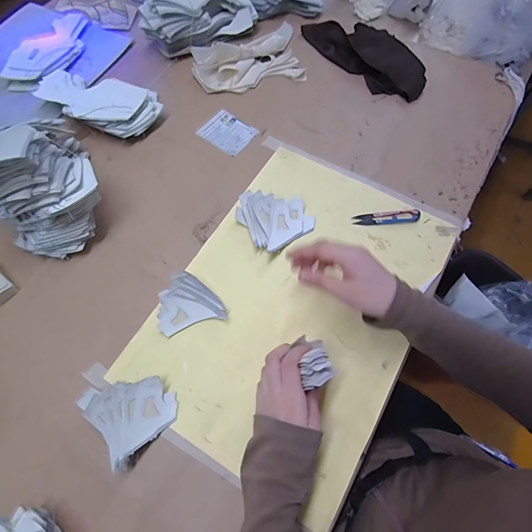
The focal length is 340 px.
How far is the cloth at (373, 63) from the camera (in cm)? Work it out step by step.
Endpoints: (311, 23), (412, 102)
True size ≈ 25.0 cm
Apparent size = √((412 − 311)² + (102 − 23)²) = 128 px
Depth = focal length × true size / apparent size = 340 × 25.0 / 128 = 66.4 cm
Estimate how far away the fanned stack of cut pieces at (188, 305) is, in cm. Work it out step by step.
Endpoints: (157, 327), (225, 306)
True size ≈ 9.6 cm
Apparent size = √((225 − 157)² + (327 − 306)²) = 71 px
Depth = focal length × true size / apparent size = 340 × 9.6 / 71 = 46.0 cm
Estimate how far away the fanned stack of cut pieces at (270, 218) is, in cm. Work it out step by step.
Endpoints: (236, 220), (315, 221)
True size ≈ 11.9 cm
Apparent size = √((315 − 236)² + (221 − 220)²) = 79 px
Depth = focal length × true size / apparent size = 340 × 11.9 / 79 = 51.2 cm
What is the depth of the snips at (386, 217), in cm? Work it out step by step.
Endpoints: (353, 221), (420, 215)
True size ≈ 10.4 cm
Apparent size = √((420 − 353)² + (221 − 215)²) = 67 px
Depth = focal length × true size / apparent size = 340 × 10.4 / 67 = 52.8 cm
